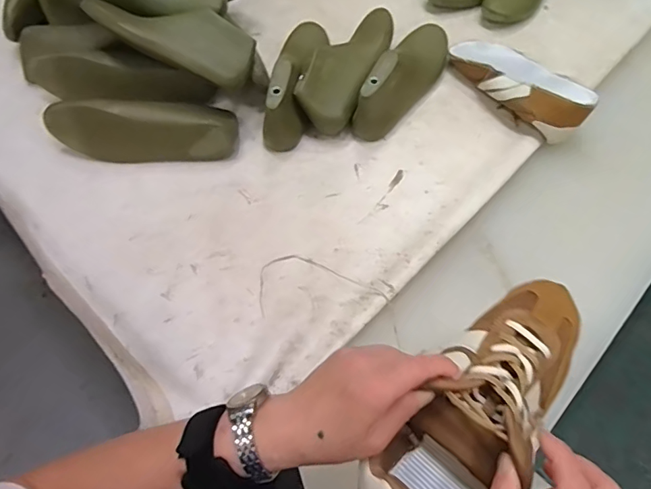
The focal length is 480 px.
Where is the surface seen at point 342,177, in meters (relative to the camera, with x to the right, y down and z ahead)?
(0.027, -0.104, 0.730)

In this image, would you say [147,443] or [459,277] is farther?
[459,277]

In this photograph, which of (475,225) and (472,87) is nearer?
(475,225)

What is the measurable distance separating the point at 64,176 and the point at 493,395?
662 millimetres

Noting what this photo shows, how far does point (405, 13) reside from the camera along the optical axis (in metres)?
0.921

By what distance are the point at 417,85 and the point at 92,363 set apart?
115.1 centimetres

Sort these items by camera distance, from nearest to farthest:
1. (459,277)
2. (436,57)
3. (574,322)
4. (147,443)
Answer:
(147,443) → (574,322) → (459,277) → (436,57)

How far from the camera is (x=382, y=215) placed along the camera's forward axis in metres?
0.694

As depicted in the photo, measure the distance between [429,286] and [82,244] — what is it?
47.2 cm

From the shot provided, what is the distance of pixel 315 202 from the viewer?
0.710m

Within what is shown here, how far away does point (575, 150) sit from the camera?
2.380ft

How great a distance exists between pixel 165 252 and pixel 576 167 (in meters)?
0.619

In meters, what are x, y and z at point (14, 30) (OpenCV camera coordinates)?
(-0.518, -0.359, 0.815)

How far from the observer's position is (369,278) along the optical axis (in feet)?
2.087

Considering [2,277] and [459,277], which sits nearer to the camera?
[459,277]

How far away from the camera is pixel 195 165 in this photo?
0.741 meters

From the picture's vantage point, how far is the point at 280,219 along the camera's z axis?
694mm

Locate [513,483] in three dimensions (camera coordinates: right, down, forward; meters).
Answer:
(0.118, 0.149, 0.299)

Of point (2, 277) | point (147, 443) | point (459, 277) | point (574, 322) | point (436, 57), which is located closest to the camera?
point (147, 443)

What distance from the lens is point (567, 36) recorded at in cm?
87.6

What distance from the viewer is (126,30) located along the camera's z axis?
0.727 meters

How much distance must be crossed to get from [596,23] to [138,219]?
90.6cm

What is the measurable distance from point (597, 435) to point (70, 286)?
2.281 feet
